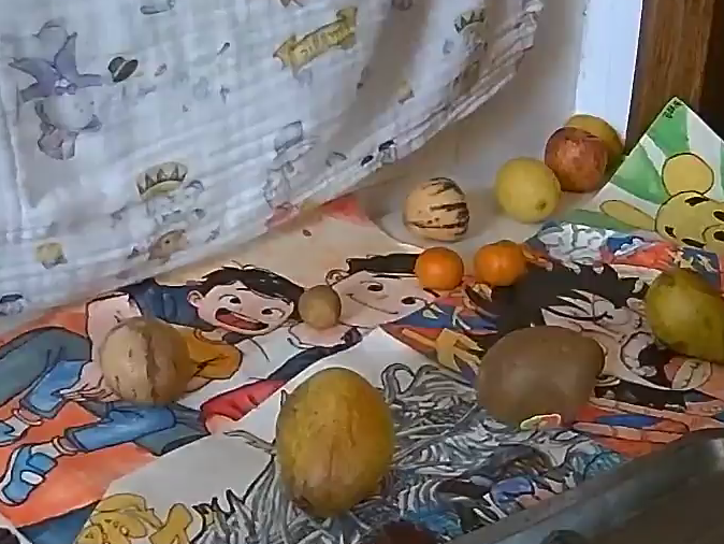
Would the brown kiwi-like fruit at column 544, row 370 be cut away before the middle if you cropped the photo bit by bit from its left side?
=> no
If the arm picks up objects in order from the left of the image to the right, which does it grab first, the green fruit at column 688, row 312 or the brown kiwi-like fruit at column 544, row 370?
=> the brown kiwi-like fruit
